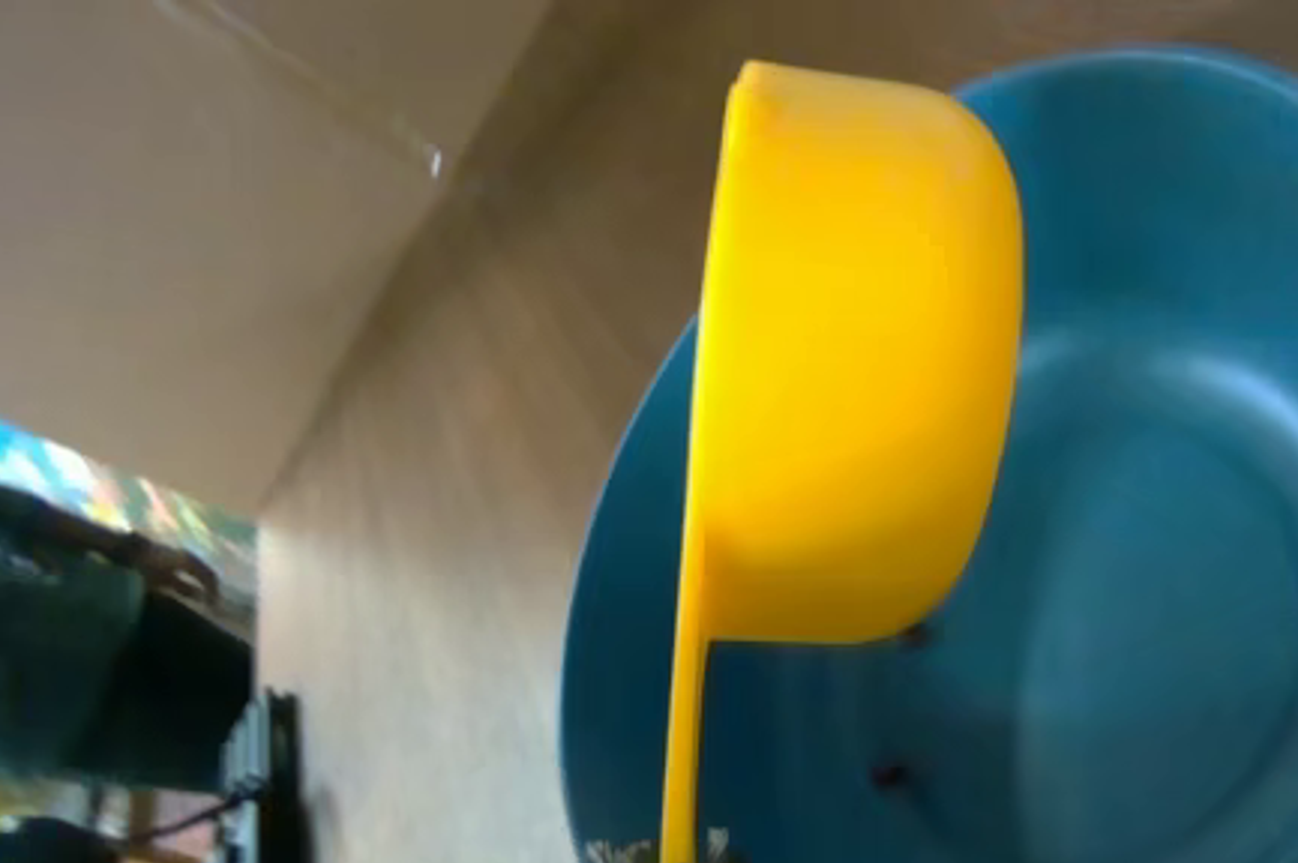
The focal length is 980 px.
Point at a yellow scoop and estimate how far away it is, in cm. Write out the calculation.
Pixel: (861, 316)
Edges: (690, 473), (985, 507)
Size in pixels = √((985 - 690)² + (507 - 473)²) = 297 px
Physical size ≈ 3.2 cm
Depth = focal length · physical size / size in pixels = 980 · 3.2 / 297 = 10.6 cm
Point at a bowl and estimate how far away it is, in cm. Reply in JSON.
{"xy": [1026, 792], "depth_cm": 18.9}
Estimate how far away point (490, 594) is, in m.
0.50
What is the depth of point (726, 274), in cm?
9.7
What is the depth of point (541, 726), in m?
0.41
